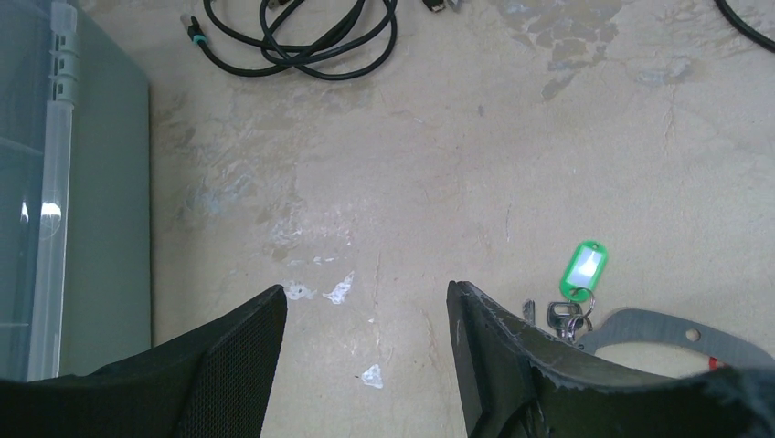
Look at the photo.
To grasp the green tag at pixel [590, 255], the gripper must open about 2 cm.
The image puts the green tag at pixel [590, 255] at a depth of 29 cm.
End to end, the green tag at pixel [590, 255] spans about 5 cm.
